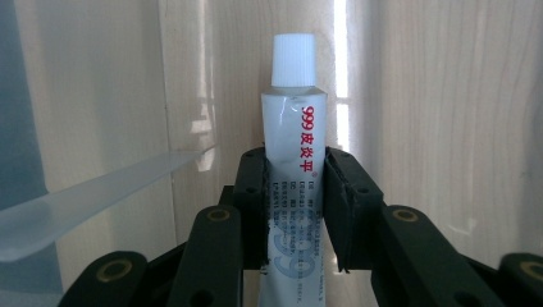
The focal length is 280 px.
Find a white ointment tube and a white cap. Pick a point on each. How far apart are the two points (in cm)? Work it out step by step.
White ointment tube: at (293, 173), depth ≈ 8.7 cm
White cap: at (293, 59), depth ≈ 8.5 cm
Gap across the image ≈ 3.5 cm
Depth gap = 8.7 - 8.5 = 0.2 cm
Total distance = sqrt(gap across the image^2 + depth gap^2) = sqrt(3.5^2 + 0.2^2) = 3.5 cm
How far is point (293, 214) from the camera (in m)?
0.089
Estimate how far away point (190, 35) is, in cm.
11.8
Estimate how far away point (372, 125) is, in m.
0.124
